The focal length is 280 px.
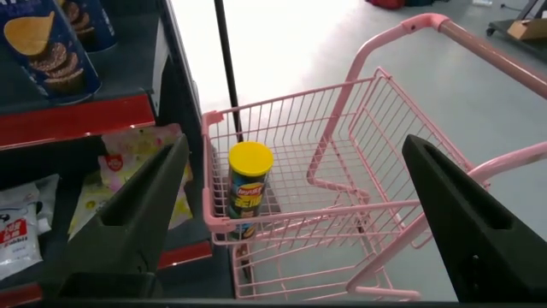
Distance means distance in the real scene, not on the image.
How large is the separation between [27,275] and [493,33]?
3454mm

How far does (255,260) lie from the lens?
109.7cm

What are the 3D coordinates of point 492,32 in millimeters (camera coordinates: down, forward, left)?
(-1094, 2492, -1969)

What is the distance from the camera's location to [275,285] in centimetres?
102.7

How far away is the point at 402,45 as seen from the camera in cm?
242.0

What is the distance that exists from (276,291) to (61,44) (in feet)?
3.196

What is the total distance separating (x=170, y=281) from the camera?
971 mm

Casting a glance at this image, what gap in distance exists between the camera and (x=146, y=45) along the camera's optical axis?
0.442m

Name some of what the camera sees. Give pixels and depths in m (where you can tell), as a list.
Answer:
- black pole [227,63]
- can [249,183]: 0.414 m

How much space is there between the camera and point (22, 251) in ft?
2.069

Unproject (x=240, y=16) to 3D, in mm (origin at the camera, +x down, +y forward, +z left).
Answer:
(-1333, 2704, 308)

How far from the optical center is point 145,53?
42.3 cm

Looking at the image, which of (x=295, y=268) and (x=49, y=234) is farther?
(x=295, y=268)

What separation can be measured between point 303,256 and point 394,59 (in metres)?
1.868

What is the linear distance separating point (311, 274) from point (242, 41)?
6.638ft

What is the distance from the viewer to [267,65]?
7.221 feet

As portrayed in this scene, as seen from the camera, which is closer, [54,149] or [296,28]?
[54,149]

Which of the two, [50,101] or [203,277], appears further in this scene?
[203,277]
